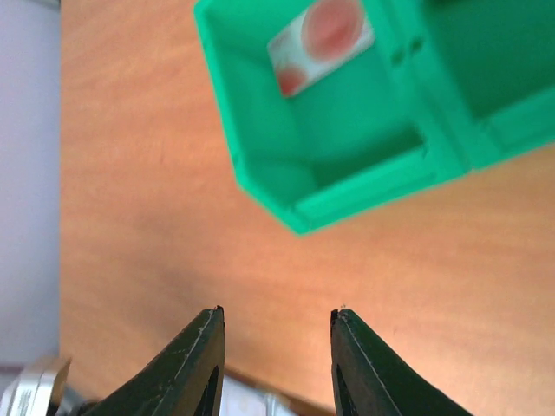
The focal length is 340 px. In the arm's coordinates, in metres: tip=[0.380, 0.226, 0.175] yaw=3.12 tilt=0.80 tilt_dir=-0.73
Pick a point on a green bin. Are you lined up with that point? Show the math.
Green bin: at (449, 95)
Going straight down, the gripper lands at: (431, 263)
Offset right in the picture ≈ 0.026 m
Offset up in the picture ≈ 0.085 m
Picture right, in the arm's axes = (cos(yaw), sin(yaw)) = (cos(3.12), sin(3.12)) = (-1.000, 0.022)
Picture up, in the arm's axes = (-sin(yaw), cos(yaw)) = (-0.022, -1.000)
Move = offset right * picture right + offset up * picture up = 0.026 * (-1.000, 0.022) + 0.085 * (-0.022, -1.000) = (-0.028, -0.084) m
Goal = tip + move = (0.380, 0.226) + (-0.028, -0.084) = (0.352, 0.142) m
Distance to move = sqrt((-0.028)^2 + (-0.084)^2) = 0.089 m
Lined up (within 0.02 m)? 0.089 >= 0.02, so no
